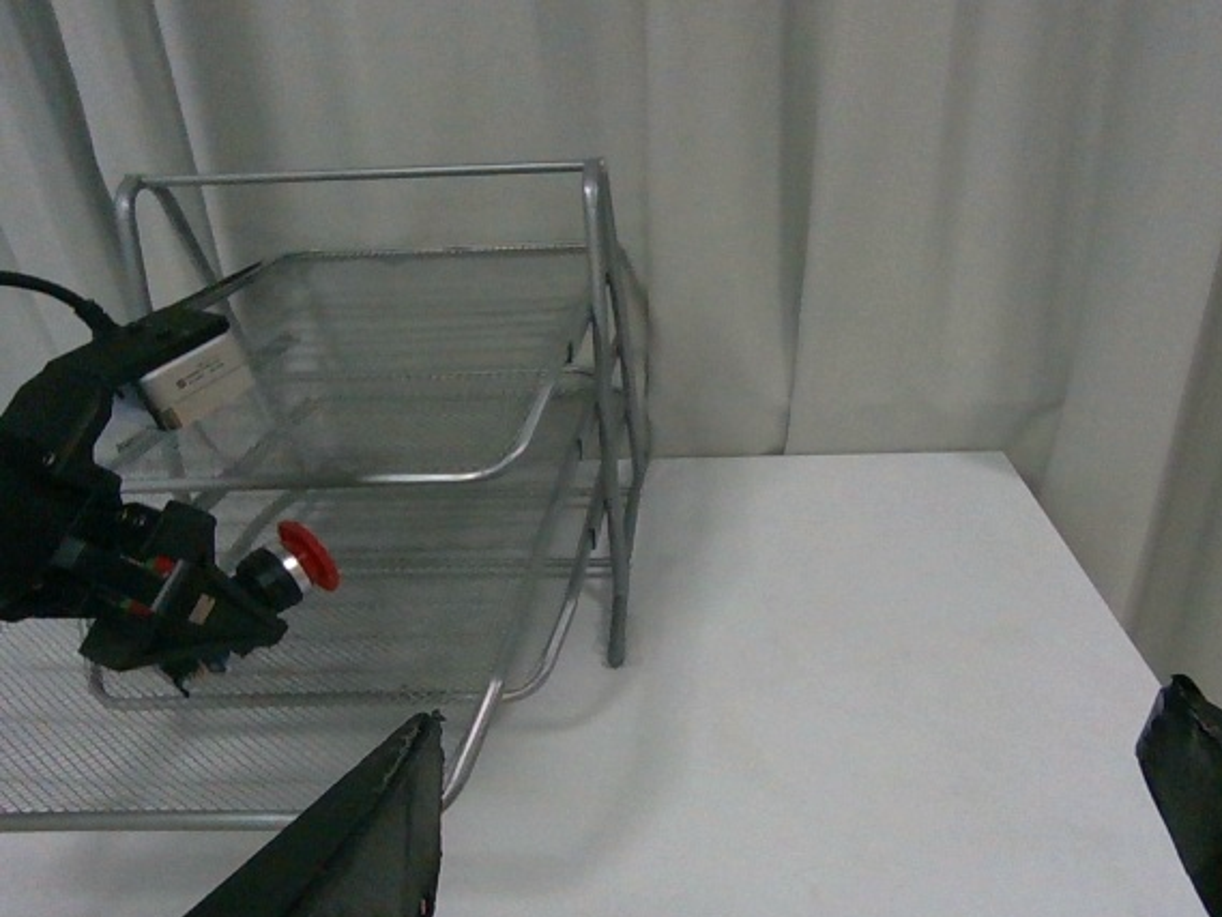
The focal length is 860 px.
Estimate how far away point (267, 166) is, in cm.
61.7
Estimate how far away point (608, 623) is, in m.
0.556
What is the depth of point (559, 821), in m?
0.422
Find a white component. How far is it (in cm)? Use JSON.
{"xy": [211, 374], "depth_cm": 32.4}
